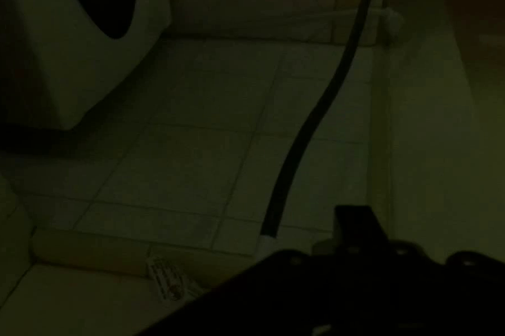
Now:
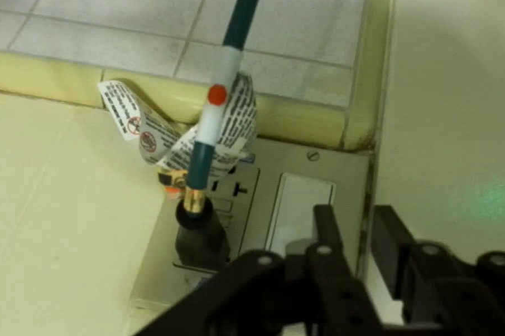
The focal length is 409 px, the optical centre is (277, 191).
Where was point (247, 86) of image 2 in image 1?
hidden
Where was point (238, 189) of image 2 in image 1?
out of view
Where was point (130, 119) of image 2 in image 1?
[170, 287]
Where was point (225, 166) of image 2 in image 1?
hidden
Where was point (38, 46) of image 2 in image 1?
[97, 226]
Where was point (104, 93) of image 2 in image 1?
[151, 266]
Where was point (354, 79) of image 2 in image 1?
hidden
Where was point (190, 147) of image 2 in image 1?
hidden
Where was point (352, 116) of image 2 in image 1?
hidden
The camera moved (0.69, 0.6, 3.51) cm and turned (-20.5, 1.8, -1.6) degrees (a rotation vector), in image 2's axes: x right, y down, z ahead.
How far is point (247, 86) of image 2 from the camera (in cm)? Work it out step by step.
Same point in image 1: hidden, so can't triangulate
Estimated depth ≈ 17.5 cm
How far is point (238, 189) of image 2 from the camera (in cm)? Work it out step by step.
Same point in image 1: out of view, so can't triangulate
Estimated depth ≈ 23.7 cm
